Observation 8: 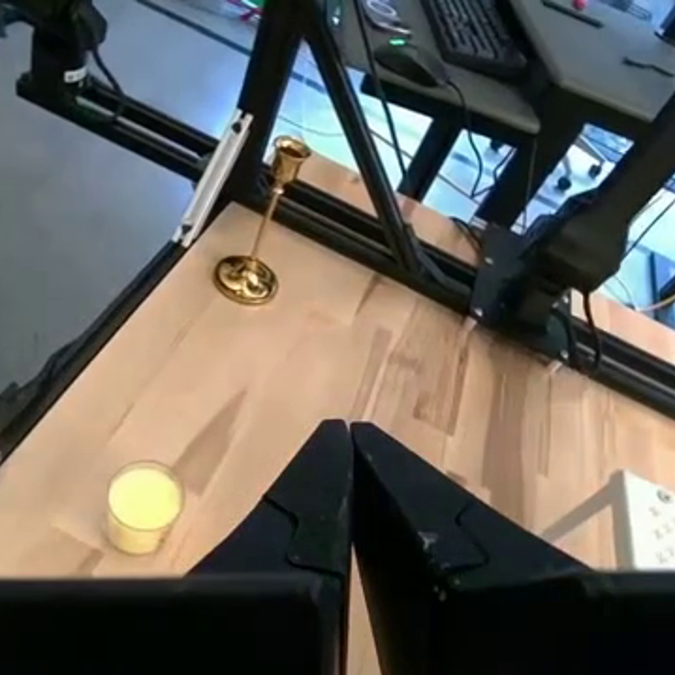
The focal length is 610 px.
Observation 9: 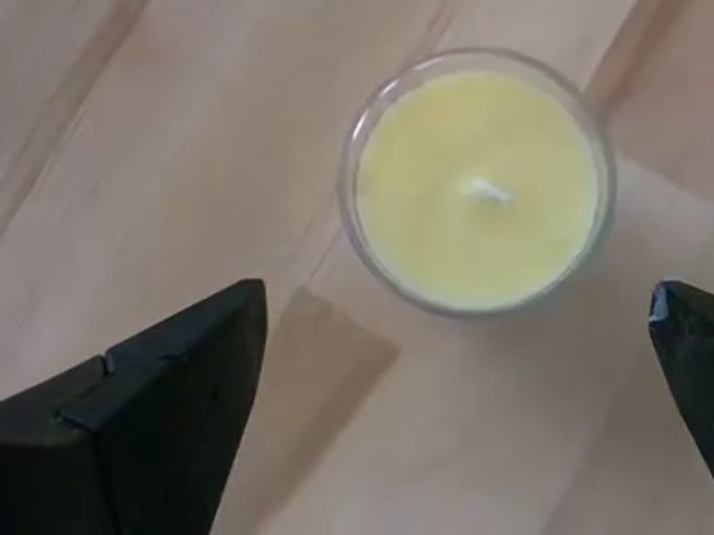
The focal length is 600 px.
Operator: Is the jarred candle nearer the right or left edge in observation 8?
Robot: left
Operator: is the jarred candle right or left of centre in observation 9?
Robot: right
